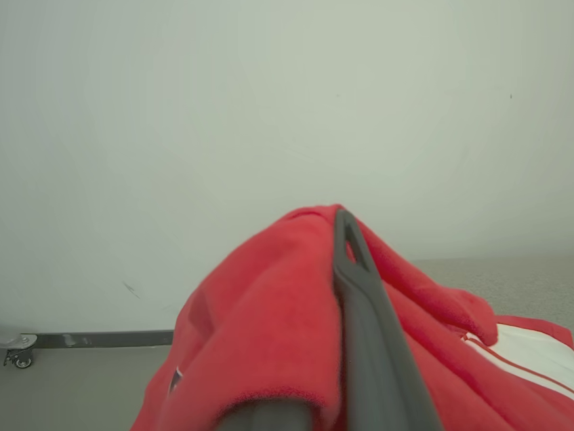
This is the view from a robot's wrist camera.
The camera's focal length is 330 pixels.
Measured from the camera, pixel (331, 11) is 0.56 metres away.
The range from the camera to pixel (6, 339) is 0.85 metres.
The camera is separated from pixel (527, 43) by 0.55 metres.
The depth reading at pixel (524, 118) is 0.60 metres.
